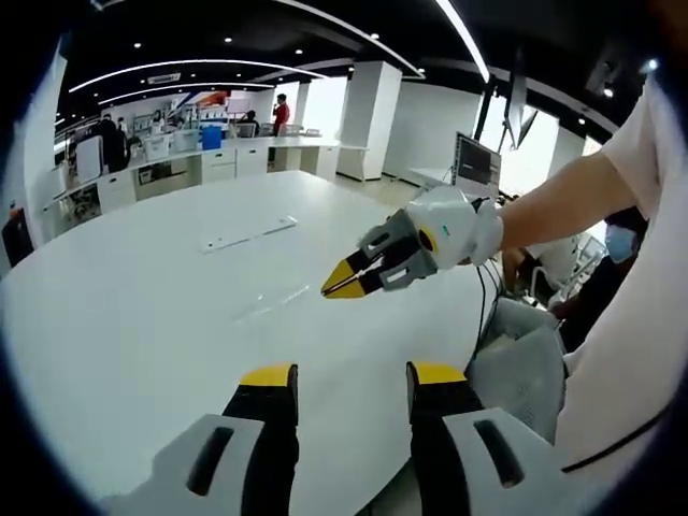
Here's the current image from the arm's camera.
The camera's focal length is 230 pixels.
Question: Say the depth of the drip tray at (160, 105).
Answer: I don't see the drip tray anywhere in the frame.

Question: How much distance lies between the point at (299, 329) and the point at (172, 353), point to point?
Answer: 0.221m

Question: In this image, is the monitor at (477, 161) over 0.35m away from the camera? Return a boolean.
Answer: True

